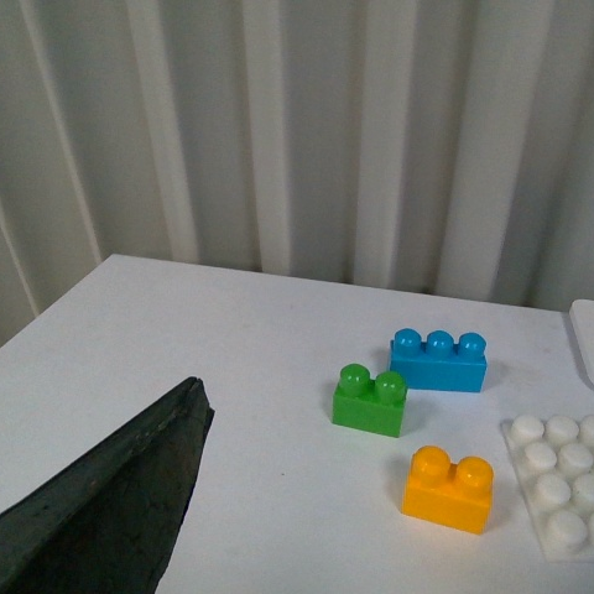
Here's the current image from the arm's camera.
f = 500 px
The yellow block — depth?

14.3 inches

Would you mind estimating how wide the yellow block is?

2.5 inches

